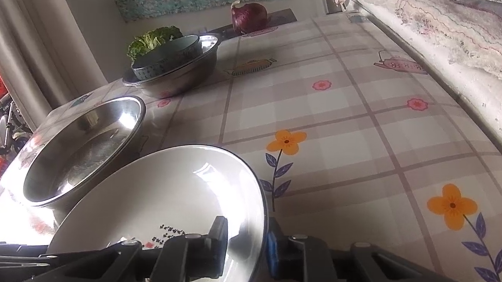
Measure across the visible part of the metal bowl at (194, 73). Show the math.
True span ~ 12.0 cm
Edges: (140, 88), (217, 52)
Span in pixels = sqrt((217 - 140)**2 + (88 - 52)**2) = 85 px
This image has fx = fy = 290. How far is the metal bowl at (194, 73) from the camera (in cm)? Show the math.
Depth = focal length * true span / span in pixels = 290 * 12.0 / 85 = 40.9 cm
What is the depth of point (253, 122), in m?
0.29
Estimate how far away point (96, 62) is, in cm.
163.8
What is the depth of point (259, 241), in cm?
12.2
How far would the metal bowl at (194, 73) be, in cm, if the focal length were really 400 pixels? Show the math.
Depth = focal length * true span / span in pixels = 400 * 12.0 / 85 = 56.5 cm
